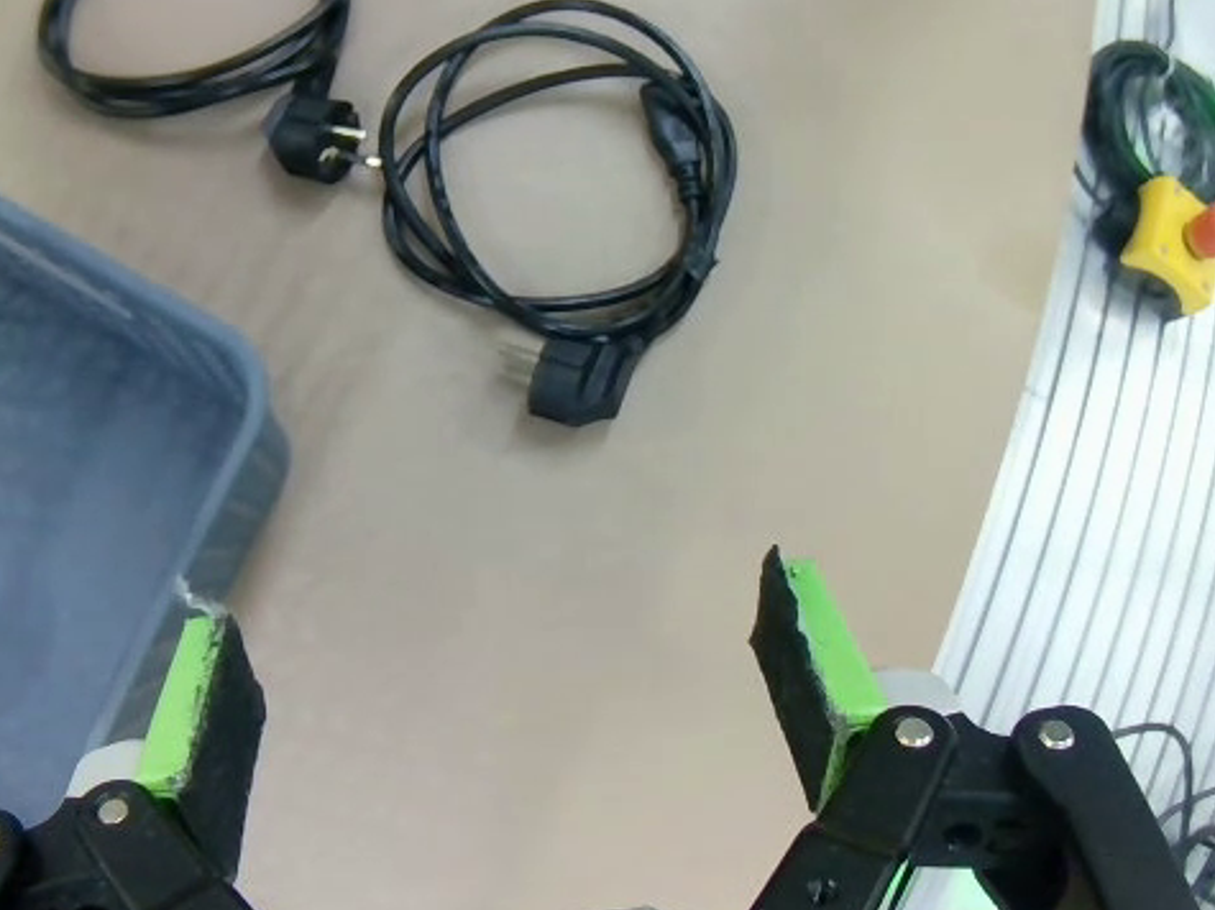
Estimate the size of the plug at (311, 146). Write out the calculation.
Real size ≈ 3.6 cm
Endpoints: (304, 178), (322, 98)
Size in the image = √((322 - 304)² + (178 - 98)²) = 82 px
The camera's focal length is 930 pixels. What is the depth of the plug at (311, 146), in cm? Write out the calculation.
Distance = focal length · real size / size in the image = 930 · 3.6 / 82 = 40.8 cm
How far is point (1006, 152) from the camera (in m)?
0.44
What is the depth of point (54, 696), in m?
0.35
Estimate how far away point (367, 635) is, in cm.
37.0
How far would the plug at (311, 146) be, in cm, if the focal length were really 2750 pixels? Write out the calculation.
Distance = focal length · real size / size in the image = 2750 · 3.6 / 82 = 120.7 cm
